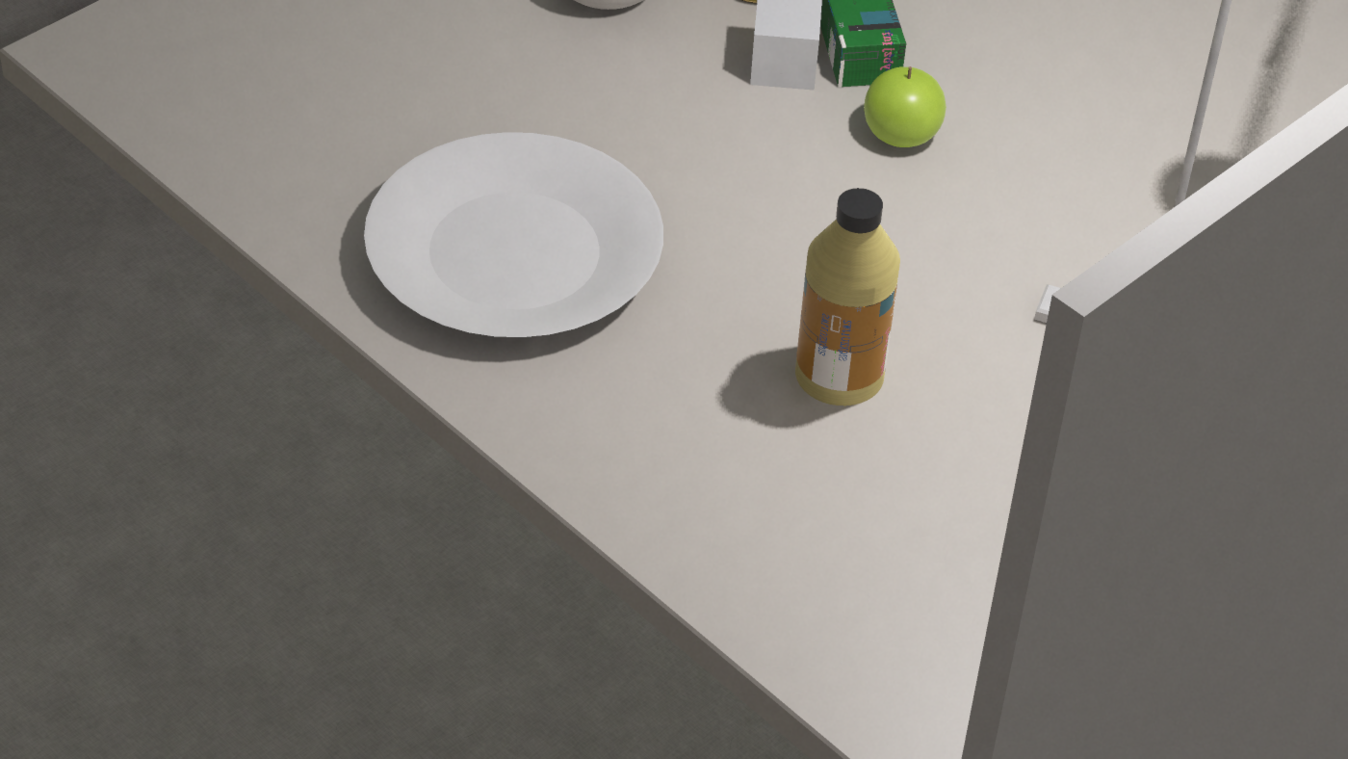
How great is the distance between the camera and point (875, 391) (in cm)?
191.0

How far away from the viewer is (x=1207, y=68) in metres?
1.781

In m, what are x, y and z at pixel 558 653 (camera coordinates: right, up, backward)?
(-0.118, -0.282, -2.831)

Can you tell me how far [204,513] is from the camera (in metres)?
2.942

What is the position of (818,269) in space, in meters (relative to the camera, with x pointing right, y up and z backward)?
(0.096, 0.073, -1.830)

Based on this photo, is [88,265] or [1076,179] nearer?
[1076,179]

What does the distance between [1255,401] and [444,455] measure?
1.591 meters

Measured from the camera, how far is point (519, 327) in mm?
1919

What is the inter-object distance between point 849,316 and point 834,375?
0.191 ft

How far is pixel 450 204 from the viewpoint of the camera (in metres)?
2.021

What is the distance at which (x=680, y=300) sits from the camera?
1.970 m

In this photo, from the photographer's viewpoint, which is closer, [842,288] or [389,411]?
[842,288]

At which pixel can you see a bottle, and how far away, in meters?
(847,303), 1.833 meters

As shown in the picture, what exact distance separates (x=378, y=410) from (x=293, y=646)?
1.116ft

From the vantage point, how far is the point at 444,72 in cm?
213.3

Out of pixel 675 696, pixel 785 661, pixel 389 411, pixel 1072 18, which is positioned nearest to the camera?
pixel 785 661

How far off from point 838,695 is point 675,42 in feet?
2.124

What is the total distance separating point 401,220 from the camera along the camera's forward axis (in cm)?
199.6
